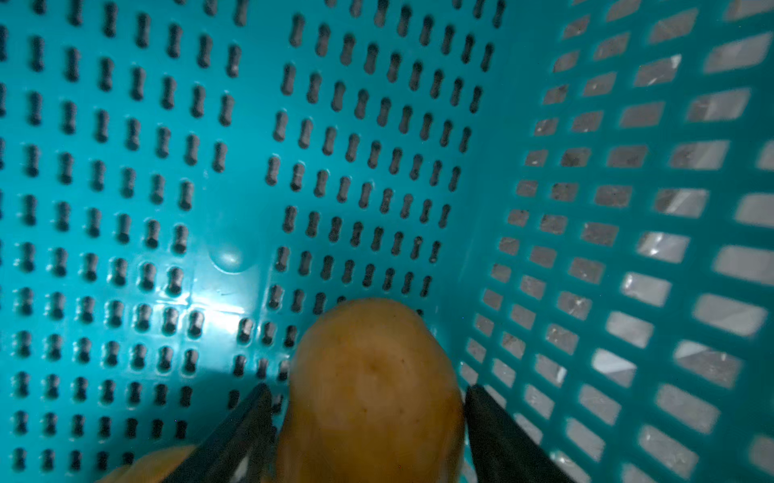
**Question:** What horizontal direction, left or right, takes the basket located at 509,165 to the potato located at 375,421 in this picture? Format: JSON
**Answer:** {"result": "left"}

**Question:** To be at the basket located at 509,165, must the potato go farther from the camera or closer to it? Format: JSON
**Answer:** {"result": "farther"}

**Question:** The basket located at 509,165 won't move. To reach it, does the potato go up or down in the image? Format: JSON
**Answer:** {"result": "up"}

